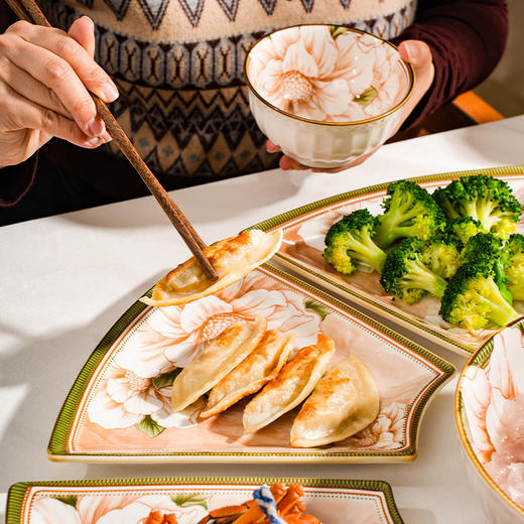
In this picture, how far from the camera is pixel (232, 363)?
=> 53.0 centimetres.
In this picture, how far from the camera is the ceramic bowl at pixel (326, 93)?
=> 68.3 centimetres.
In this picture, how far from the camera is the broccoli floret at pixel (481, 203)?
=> 60.8 centimetres.
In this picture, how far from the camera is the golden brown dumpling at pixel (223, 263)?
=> 53.8 centimetres.
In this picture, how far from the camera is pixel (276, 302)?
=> 57.9 centimetres.
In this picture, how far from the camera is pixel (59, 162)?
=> 86.4 centimetres.
